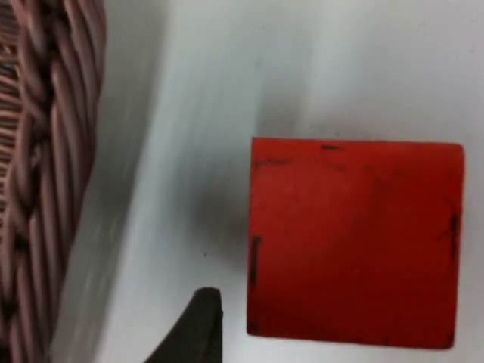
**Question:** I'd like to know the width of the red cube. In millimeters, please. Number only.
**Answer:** 49

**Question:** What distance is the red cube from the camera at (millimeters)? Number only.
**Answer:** 112

